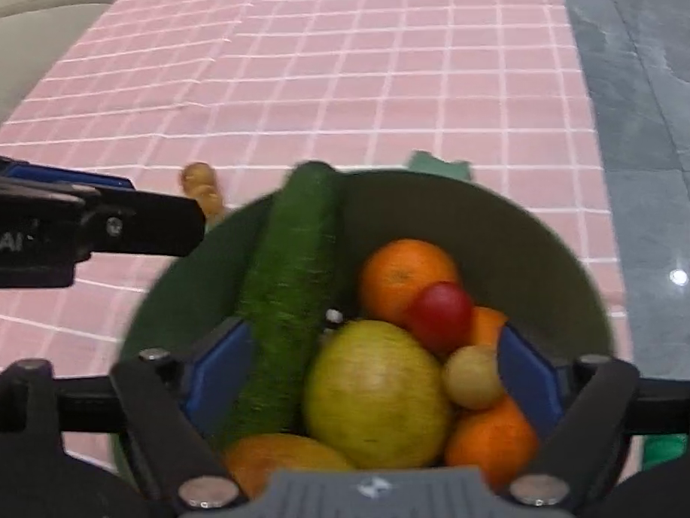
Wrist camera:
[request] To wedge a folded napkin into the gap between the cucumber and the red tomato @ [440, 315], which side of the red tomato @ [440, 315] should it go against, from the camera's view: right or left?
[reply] Left.
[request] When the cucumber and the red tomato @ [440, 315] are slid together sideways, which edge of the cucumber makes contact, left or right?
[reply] Right.
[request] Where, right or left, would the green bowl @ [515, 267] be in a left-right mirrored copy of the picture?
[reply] Left.
